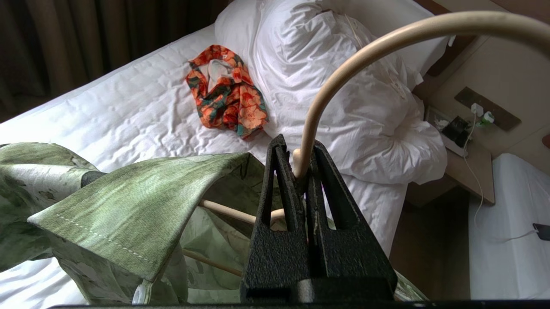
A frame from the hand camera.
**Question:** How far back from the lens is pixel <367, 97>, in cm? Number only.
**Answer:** 97.8

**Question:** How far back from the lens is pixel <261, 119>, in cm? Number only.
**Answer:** 97.0

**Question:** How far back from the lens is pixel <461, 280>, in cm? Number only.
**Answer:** 142.8

